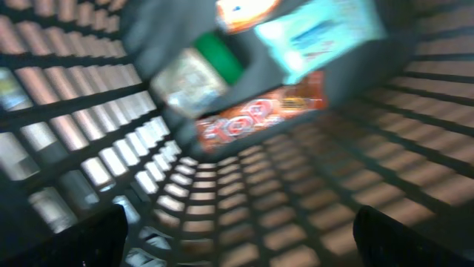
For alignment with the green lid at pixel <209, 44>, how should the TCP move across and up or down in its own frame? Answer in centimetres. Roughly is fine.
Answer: left: 3 cm, up: 4 cm
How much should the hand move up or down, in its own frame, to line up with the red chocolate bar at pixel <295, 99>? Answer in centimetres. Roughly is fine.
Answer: down: 3 cm
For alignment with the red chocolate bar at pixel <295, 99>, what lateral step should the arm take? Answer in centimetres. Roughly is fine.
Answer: right: 7 cm
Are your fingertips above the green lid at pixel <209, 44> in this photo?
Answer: no
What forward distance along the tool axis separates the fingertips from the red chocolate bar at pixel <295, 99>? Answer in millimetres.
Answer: 232 mm
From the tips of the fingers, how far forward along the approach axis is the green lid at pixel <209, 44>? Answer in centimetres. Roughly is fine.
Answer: 20 cm
